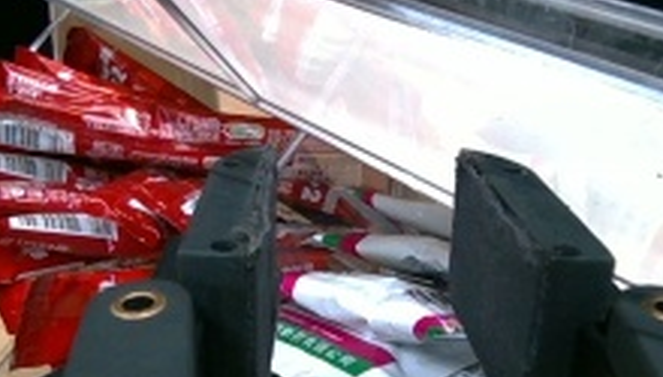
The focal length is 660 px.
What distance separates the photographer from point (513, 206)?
78 millimetres

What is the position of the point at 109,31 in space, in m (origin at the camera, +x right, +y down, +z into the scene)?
(-0.085, -0.060, 0.247)

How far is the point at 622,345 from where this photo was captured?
0.064 metres

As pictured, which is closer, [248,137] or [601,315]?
[601,315]

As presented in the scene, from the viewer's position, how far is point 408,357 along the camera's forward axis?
15.6 centimetres

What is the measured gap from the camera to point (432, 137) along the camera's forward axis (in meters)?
0.176

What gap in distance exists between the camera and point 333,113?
0.625ft

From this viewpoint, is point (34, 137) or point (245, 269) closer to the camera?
point (245, 269)

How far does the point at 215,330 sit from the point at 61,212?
0.145 metres

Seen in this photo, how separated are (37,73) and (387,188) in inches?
5.12

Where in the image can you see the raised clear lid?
(583,16)

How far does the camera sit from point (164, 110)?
22.3 cm

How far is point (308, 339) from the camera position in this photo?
17.0 centimetres

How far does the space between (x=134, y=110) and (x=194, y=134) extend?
23 millimetres

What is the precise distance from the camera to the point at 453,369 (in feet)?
0.505

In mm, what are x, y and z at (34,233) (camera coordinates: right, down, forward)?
(-88, 13, 190)

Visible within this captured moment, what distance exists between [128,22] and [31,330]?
0.115 metres

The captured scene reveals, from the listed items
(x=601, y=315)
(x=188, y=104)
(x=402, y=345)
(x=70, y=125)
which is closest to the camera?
(x=601, y=315)
